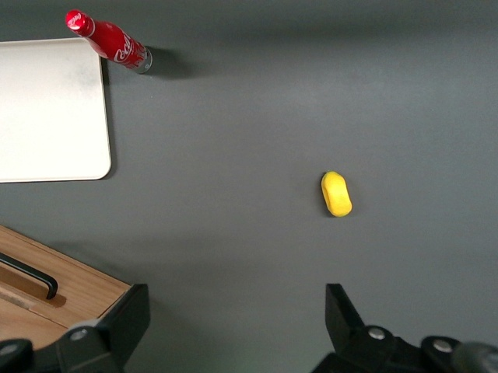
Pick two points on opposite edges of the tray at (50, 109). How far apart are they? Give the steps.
Actual size ≈ 27.2 cm
Edges: (51, 39), (56, 180)
Size in the image = √((56 − 51)² + (180 − 39)²) = 141 px
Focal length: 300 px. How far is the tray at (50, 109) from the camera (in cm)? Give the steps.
Distance = focal length × actual size ÷ size in the image = 300 × 27.2 ÷ 141 = 57.9 cm
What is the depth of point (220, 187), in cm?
59.4
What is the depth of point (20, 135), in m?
0.597
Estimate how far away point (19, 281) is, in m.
0.496
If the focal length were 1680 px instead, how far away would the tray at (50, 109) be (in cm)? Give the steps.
Distance = focal length × actual size ÷ size in the image = 1680 × 27.2 ÷ 141 = 324.1 cm
